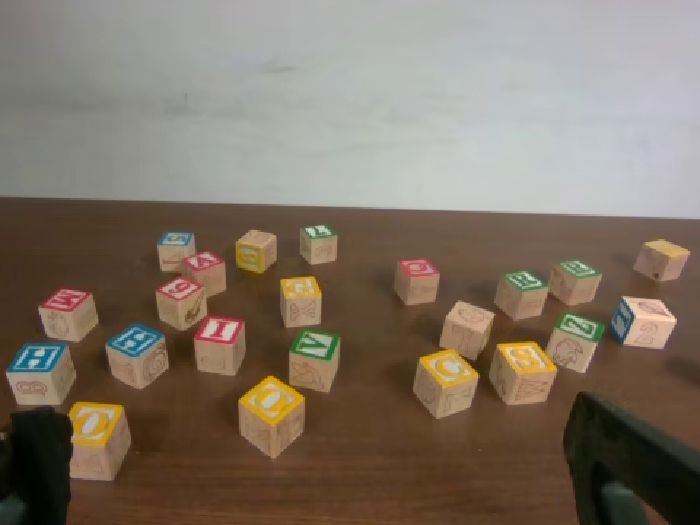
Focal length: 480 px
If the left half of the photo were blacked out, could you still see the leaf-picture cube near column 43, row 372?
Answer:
no
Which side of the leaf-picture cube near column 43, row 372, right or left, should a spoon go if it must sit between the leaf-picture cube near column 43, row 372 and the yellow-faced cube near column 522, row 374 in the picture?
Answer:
right
